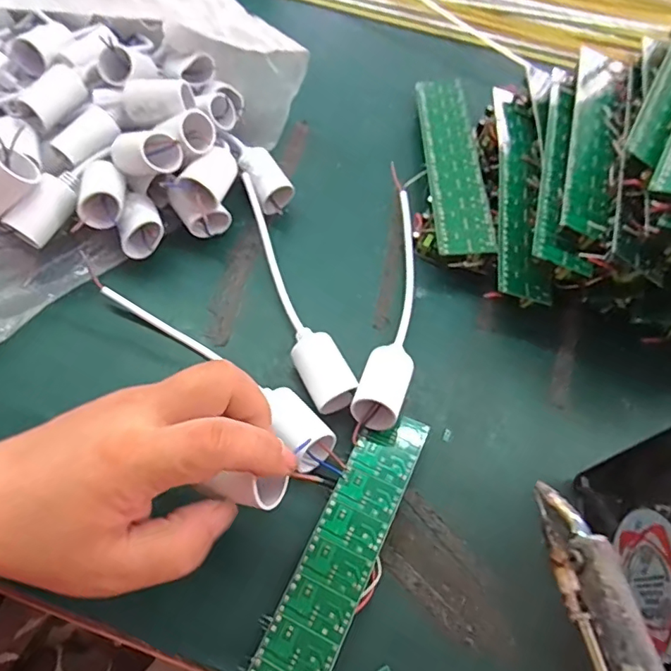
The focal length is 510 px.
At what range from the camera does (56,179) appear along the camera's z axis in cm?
33.5

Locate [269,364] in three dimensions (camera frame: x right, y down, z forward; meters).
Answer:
(-0.043, 0.019, 0.330)

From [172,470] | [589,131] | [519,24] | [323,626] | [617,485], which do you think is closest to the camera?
[172,470]

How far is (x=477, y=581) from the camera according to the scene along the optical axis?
277 millimetres

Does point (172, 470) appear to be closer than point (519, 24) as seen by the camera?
Yes

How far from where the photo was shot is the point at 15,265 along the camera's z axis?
1.170 ft

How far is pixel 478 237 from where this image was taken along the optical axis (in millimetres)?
350

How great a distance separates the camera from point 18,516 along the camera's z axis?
0.194 metres

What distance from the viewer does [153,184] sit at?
379mm

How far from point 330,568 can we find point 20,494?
148 millimetres

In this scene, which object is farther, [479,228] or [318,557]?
[479,228]

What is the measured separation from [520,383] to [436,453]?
0.256ft

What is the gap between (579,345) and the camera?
1.164 ft

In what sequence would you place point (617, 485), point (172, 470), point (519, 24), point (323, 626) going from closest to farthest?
point (172, 470), point (323, 626), point (617, 485), point (519, 24)

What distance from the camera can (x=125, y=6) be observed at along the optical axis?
323 mm

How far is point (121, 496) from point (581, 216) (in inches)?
11.52

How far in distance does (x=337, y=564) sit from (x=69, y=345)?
0.751 ft

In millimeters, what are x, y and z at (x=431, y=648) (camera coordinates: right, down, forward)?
(49, 161, 262)

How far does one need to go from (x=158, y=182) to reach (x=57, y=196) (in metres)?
0.074

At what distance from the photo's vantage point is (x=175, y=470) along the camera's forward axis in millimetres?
192

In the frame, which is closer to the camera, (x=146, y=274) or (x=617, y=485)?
(x=617, y=485)

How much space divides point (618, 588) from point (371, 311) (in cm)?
23.2

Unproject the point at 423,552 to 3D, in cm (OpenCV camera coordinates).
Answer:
(4.9, 12.0, 28.2)
